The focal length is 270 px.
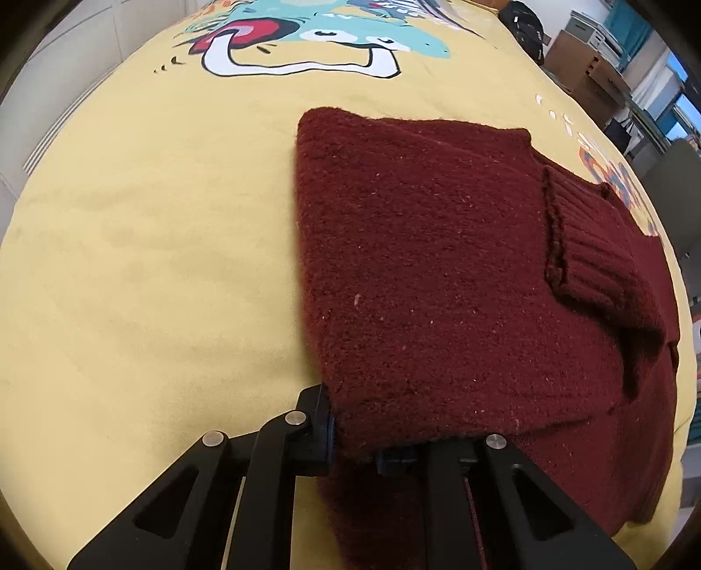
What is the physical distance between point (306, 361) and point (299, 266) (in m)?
0.041

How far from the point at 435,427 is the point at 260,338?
0.248ft

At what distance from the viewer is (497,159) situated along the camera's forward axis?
17.0cm

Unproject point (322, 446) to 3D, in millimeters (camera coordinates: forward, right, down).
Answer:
(70, -9, 44)

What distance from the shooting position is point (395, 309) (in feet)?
0.364

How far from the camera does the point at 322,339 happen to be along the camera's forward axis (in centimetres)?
10.3

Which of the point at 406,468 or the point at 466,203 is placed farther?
the point at 466,203

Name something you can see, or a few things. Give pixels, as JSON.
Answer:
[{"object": "yellow printed bedspread", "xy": [154, 263]}]

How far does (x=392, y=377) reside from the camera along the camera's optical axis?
0.309 ft

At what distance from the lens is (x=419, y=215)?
0.422ft

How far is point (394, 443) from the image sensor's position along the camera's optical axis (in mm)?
74

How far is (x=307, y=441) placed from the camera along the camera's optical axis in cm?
7.1

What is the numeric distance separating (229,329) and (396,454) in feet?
0.267

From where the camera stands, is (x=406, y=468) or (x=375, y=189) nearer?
(x=406, y=468)

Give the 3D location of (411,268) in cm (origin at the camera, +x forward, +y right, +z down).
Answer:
(11.9, 2.7, -1.2)

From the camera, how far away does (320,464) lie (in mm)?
66

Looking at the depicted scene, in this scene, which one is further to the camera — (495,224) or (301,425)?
(495,224)

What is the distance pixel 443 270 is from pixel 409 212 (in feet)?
0.108
